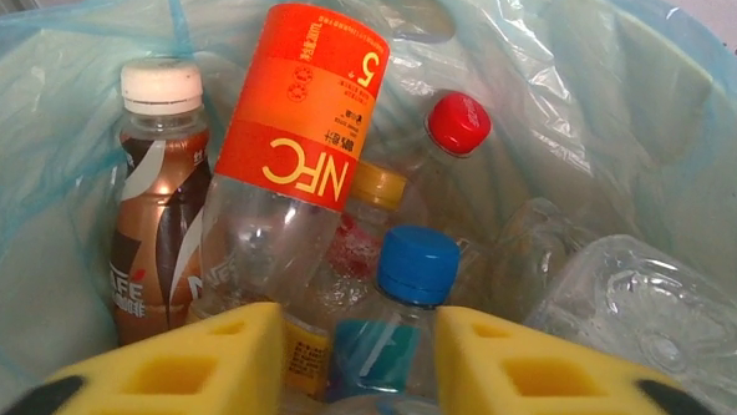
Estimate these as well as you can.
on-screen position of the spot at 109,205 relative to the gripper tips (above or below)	above
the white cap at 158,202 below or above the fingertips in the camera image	above
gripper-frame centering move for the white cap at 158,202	8.6cm left, 4.0cm down
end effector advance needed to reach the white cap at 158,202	10.8cm
